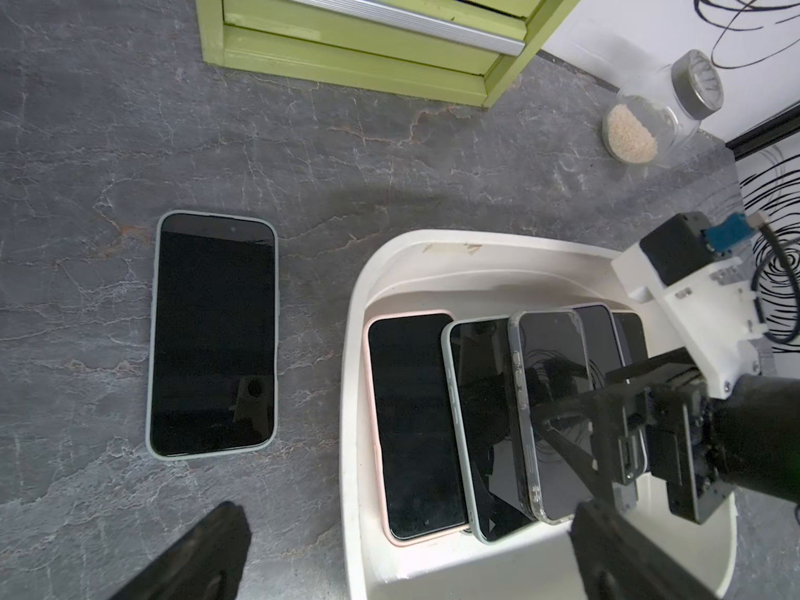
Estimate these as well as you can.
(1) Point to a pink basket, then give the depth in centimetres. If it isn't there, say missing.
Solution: missing
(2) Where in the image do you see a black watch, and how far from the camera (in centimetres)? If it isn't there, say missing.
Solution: missing
